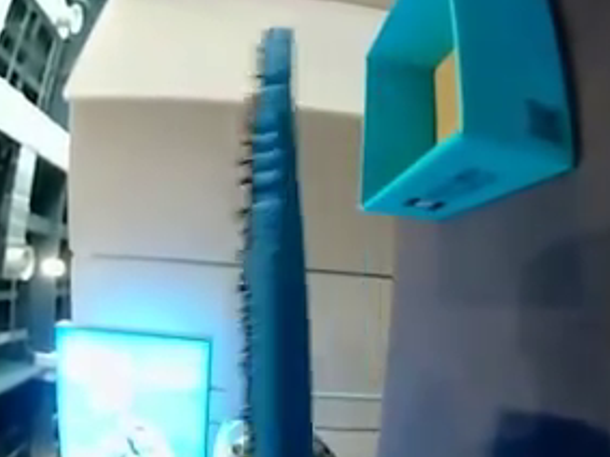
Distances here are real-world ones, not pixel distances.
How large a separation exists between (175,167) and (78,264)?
0.643 meters

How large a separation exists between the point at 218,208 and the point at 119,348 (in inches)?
27.32

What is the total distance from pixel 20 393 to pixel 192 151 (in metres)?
6.579

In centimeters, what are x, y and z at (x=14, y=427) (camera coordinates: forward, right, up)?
(577.8, -478.0, -308.1)

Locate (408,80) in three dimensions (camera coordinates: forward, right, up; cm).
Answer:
(79.8, 19.0, 27.7)

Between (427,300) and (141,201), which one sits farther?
(141,201)

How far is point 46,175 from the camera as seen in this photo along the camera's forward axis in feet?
21.619

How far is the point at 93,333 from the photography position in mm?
1574

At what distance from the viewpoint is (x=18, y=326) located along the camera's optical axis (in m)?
6.351

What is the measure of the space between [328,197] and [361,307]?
53.6 centimetres

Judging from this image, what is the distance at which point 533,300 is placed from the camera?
466mm

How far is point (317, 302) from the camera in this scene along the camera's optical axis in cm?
201.2

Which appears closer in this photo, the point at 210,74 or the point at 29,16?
the point at 210,74

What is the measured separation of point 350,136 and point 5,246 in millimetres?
6116

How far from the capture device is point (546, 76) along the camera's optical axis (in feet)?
1.382

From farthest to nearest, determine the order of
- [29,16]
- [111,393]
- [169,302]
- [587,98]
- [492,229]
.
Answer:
[29,16] → [169,302] → [111,393] → [492,229] → [587,98]

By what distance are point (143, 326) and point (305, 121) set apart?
3.692 feet

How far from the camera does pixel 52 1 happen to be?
5151 millimetres

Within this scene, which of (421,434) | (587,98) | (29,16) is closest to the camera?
(587,98)

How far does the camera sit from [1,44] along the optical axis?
4883 millimetres

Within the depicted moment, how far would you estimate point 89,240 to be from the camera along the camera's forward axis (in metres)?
1.858

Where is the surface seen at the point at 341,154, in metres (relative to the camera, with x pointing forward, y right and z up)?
(1.825, 0.148, 0.303)

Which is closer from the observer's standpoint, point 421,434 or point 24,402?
point 421,434
